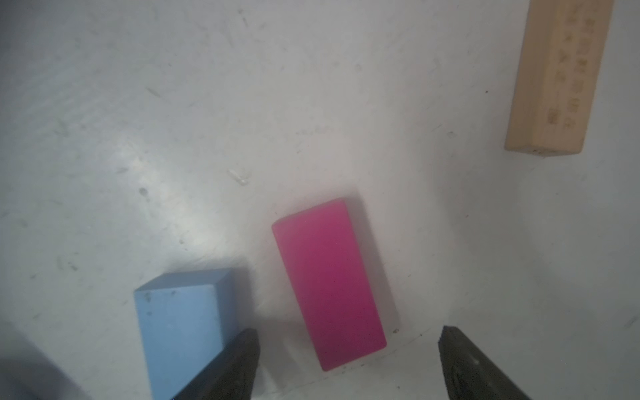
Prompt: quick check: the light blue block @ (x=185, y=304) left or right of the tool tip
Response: left

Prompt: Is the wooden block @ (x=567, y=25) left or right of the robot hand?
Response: right

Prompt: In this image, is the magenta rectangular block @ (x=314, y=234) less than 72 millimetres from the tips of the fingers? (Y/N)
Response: Y

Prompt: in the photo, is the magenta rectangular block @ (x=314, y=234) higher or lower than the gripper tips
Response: higher

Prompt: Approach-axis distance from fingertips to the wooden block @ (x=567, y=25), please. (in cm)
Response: roughly 4.3 centimetres

